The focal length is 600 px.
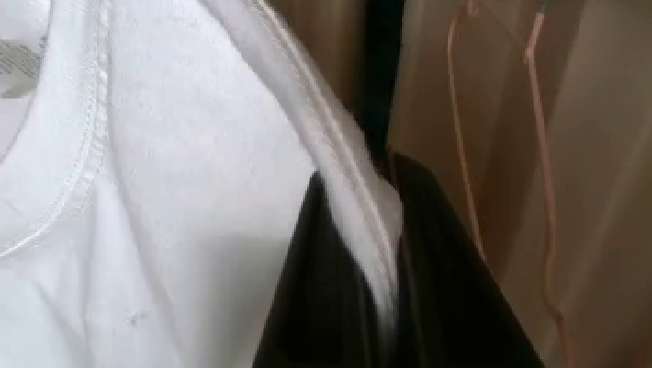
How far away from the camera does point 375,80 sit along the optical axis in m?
0.67

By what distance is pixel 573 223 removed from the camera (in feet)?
2.08

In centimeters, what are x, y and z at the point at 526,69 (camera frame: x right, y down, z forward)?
(18.7, -10.8, 55.7)

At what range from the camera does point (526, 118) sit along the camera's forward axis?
0.59 meters

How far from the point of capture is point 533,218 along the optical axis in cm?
66.9

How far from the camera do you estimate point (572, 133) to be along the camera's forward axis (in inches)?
22.46

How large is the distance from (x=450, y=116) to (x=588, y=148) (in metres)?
0.15

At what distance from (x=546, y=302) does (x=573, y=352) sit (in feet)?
0.32

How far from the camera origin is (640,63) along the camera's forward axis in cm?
49.3

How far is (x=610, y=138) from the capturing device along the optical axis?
55.1 centimetres

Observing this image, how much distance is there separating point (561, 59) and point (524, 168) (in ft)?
0.46

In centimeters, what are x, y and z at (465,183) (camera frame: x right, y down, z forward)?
(16.5, -0.1, 70.1)

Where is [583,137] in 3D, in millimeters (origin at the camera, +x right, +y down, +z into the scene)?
(246, -45, 566)

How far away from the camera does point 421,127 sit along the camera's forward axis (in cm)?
70.0

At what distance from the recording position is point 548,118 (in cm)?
57.8
